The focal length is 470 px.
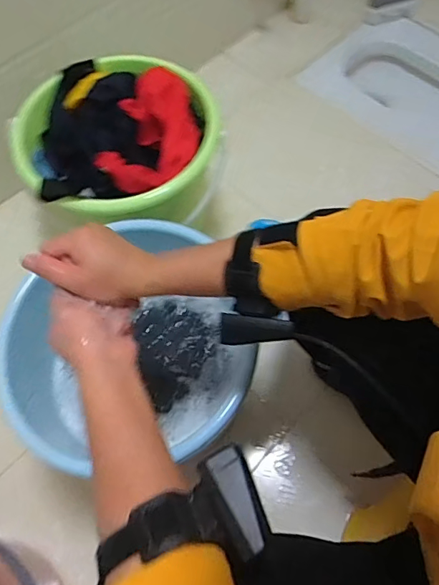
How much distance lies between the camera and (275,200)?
3.575 feet

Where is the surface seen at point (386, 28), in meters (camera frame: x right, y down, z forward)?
(0.434, -0.688, 1.156)

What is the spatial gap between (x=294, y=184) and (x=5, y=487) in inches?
31.79

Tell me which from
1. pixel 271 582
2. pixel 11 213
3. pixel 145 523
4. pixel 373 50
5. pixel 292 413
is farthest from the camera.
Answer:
pixel 373 50

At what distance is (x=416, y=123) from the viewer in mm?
1092

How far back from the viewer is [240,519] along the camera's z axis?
0.327 meters

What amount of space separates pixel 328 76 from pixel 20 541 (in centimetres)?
114.3

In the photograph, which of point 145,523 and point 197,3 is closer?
point 145,523

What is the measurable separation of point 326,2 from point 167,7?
1.375 ft

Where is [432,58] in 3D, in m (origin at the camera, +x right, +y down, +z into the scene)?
(0.537, -0.591, 1.120)

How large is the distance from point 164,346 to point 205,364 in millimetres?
69

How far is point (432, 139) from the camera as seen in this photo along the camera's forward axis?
3.534ft

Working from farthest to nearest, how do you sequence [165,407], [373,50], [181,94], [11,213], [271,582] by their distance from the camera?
1. [373,50]
2. [11,213]
3. [181,94]
4. [165,407]
5. [271,582]

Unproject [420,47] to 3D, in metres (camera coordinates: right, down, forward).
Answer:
(0.513, -0.625, 1.131)

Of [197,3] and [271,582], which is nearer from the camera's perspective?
[271,582]

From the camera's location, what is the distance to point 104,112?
2.581ft

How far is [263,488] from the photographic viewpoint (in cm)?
80.1

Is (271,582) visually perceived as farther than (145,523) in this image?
Yes

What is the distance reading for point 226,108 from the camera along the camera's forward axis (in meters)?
1.074

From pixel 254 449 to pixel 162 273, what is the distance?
494 millimetres

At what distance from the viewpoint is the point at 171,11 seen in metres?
1.095

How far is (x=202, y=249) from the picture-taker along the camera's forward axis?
44.3 cm

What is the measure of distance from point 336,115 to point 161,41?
48.3 centimetres
